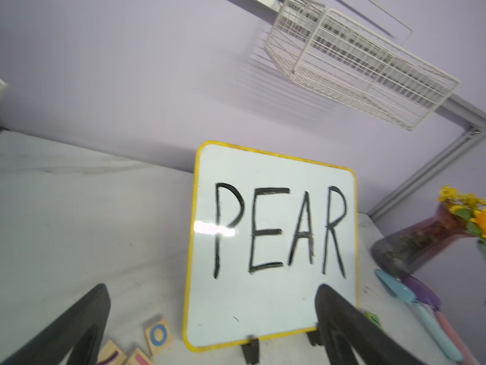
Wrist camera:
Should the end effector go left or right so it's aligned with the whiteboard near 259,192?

right

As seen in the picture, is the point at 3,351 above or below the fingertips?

below

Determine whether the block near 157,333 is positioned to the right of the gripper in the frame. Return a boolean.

false

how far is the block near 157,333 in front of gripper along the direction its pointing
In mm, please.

99

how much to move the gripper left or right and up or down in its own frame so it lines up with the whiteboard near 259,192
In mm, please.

74 right and 82 down

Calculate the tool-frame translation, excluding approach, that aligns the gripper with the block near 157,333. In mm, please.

78 left and 214 down

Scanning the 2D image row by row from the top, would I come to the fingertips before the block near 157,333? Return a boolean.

true

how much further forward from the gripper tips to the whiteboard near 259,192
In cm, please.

23.3

